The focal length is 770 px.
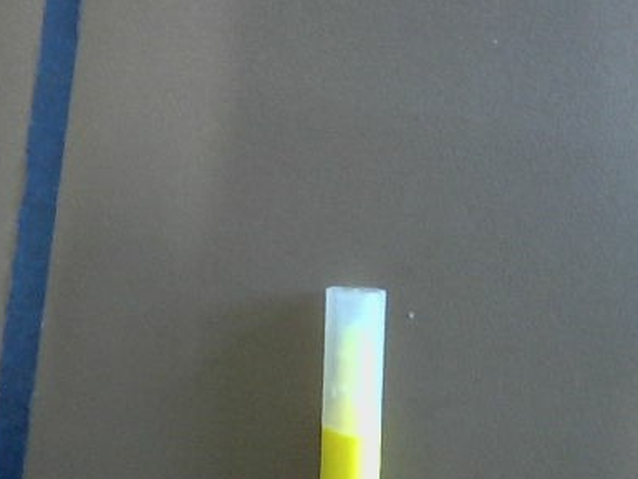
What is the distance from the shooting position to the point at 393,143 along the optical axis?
0.678 ft

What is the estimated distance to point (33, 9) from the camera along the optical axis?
19.7 cm

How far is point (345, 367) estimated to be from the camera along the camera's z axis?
0.666 ft

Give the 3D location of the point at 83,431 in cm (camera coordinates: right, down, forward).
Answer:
(-6.3, 5.2, 20.4)

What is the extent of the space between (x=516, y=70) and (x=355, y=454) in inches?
4.34

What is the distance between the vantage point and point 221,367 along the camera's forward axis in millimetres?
206

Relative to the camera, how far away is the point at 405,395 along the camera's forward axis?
21.1cm

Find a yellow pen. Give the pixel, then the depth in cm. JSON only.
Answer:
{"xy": [348, 456], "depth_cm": 20.0}

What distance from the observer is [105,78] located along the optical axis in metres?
0.200

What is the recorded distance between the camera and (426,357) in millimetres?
211

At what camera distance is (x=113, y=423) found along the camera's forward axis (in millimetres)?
205

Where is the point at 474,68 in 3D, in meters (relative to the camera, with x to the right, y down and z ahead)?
(0.042, -0.046, 0.207)

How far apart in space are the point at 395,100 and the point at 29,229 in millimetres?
104

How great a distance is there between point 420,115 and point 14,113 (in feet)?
0.356

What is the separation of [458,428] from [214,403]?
2.60 inches
